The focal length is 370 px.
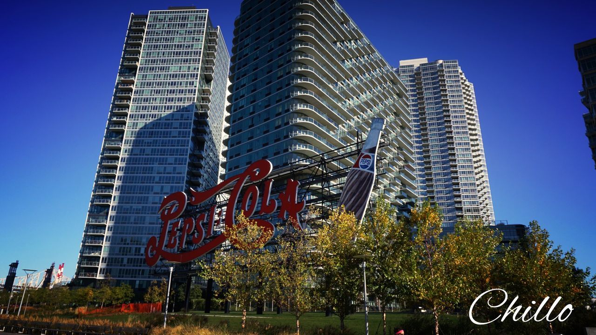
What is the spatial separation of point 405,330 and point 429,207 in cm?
917

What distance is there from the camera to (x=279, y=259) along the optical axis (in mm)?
31438

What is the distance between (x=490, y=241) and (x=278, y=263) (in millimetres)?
17545

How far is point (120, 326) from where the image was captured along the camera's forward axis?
1055 inches

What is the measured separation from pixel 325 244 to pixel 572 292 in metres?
19.7

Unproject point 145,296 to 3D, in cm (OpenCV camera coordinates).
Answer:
(-3283, 2790, 7950)

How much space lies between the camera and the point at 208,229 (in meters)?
50.3

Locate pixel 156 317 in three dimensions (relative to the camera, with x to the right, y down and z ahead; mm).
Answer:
(-12276, 12961, 31875)

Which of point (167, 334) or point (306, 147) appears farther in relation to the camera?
point (306, 147)

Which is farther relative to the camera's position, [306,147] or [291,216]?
[306,147]

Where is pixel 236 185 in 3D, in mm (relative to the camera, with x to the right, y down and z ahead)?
(-7963, 2331, 47875)

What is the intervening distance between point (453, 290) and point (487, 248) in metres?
7.05

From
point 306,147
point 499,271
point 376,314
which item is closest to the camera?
point 499,271

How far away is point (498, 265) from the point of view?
29406 millimetres

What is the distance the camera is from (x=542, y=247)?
30.6 meters

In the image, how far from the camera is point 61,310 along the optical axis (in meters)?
55.1

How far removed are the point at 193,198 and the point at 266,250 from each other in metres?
27.6

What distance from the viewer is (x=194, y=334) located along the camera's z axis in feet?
74.7

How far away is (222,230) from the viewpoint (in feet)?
172

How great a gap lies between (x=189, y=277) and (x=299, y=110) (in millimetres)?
39422

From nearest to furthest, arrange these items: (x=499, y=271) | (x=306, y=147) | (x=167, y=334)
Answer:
(x=167, y=334), (x=499, y=271), (x=306, y=147)

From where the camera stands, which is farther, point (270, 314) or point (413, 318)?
point (270, 314)

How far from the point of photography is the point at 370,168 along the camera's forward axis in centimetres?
3994
